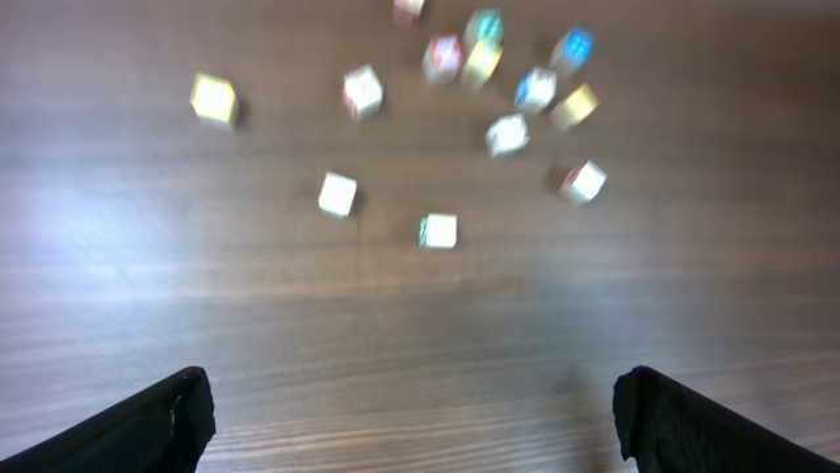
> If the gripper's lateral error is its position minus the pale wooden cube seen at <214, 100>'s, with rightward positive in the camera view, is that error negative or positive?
positive
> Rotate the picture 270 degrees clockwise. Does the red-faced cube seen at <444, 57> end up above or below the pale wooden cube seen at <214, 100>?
above
